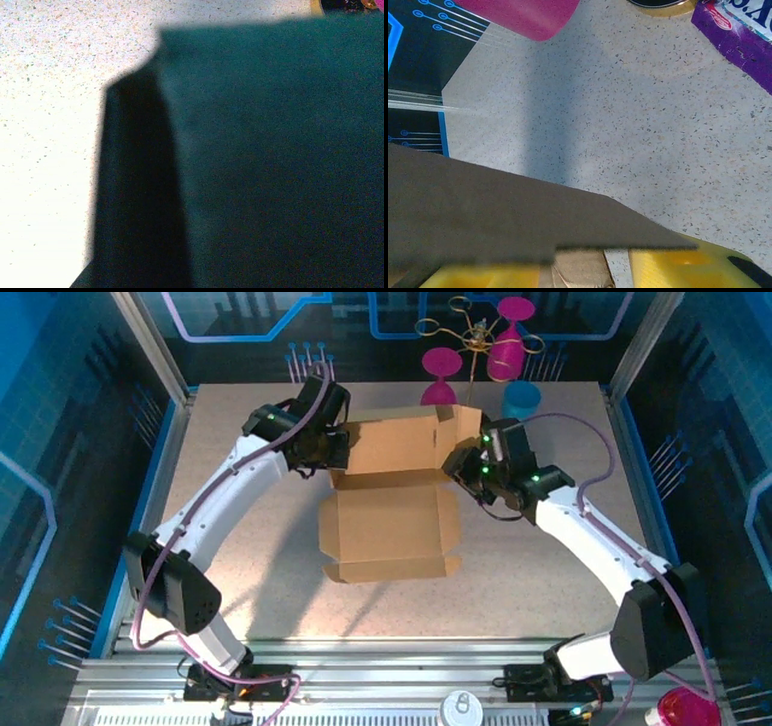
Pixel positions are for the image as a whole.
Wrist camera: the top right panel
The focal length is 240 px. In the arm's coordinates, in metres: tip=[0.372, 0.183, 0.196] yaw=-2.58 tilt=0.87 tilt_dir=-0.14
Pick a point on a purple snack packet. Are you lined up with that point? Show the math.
Purple snack packet: pixel (742, 36)
Going straight down, the gripper lands at: (709, 188)
Gap right in the image ≈ 0.036 m
Gap up in the image ≈ 0.130 m
Image right, in the arm's axes = (cos(yaw), sin(yaw)) = (cos(-2.58), sin(-2.58)) = (-0.846, -0.533)
Image up, in the arm's axes = (-sin(yaw), cos(yaw)) = (0.533, -0.846)
Move = gap right × image right + gap up × image up = 0.036 × (-0.846, -0.533) + 0.130 × (0.533, -0.846) = (0.039, -0.129) m
Target = tip + move = (0.372, 0.183) + (0.039, -0.129) = (0.411, 0.054) m
Distance to move = √(0.039² + (-0.129)²) = 0.135 m
Lined up (within 0.02 m)? 0.135 ≥ 0.02, so no
